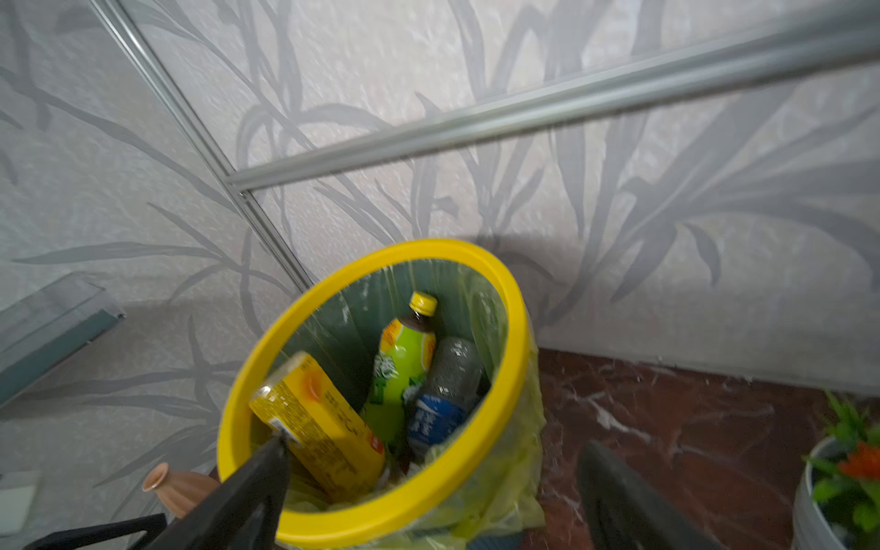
Relative to the gripper, how far over to the left or right is the lime-labelled bottle at pixel 401,363? No need to be exact. Use a full sentence. Lining my fingers up with the lime-labelled bottle at pixel 401,363 takes a sideways move of 28 mm to the left.
Which side would I find the bin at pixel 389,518 on relative to my fingers, left or right? Use a full sentence. With the gripper as reference, the bin sits to the left.
Determine the axial distance between the fingertips and the bin. No need to be exact. Use a full sentence. In the pointing direction, the distance still to close between the jaws and the bin is 31 mm.
Please estimate how far the lime-labelled bottle at pixel 401,363 lies ahead of the gripper tips along its pointing axis. No need to be exact. Use a full sentence. Looking down the gripper's axis, the fingertips are behind the lime-labelled bottle at pixel 401,363 by 209 mm.
